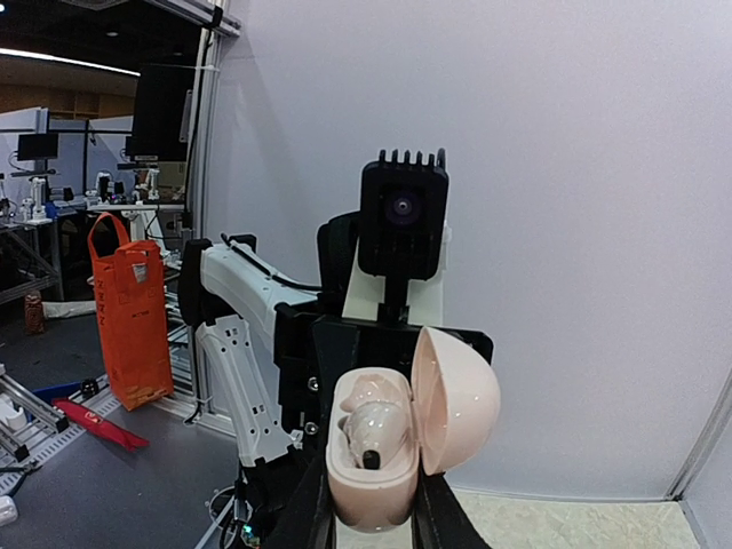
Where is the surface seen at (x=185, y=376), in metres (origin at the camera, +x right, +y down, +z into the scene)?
(-0.426, 0.243, 0.826)

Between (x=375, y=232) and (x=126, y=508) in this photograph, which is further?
(x=126, y=508)

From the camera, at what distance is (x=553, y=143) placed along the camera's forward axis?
19.21 inches

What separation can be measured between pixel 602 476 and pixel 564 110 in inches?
25.97

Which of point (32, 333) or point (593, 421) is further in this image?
point (32, 333)

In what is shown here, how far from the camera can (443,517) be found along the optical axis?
0.208 ft

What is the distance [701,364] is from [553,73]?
55.5 centimetres

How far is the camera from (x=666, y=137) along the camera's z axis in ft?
1.447

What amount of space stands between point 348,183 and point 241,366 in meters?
0.299

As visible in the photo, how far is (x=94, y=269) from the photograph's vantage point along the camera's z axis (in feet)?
2.082

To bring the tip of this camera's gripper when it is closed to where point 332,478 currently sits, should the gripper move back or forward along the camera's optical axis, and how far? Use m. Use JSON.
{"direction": "back", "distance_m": 0.020}

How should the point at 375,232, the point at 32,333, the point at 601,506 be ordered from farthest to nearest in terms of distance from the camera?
1. the point at 32,333
2. the point at 601,506
3. the point at 375,232

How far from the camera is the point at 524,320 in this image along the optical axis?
1.834 ft

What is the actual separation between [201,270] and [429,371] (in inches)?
15.71

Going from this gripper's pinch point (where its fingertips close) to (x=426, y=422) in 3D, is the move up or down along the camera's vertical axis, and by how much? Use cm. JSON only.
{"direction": "up", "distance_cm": 1.9}

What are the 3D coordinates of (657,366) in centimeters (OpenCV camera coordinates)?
(49.3, 15.9, 52.4)

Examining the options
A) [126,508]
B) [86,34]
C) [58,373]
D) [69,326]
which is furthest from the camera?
[86,34]

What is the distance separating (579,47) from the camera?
440 mm

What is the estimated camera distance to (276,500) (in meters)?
0.414

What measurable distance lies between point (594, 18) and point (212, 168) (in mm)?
655

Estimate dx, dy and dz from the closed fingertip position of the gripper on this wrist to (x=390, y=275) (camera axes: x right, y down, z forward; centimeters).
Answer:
(0.9, -5.2, 7.5)

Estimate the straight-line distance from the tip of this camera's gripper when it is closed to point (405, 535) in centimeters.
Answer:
53.3

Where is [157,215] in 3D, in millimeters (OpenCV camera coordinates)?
(-533, -146, 886)

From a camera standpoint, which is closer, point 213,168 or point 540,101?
point 540,101

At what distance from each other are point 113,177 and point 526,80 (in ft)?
13.860

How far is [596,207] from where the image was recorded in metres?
0.495

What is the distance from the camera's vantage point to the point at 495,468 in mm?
631
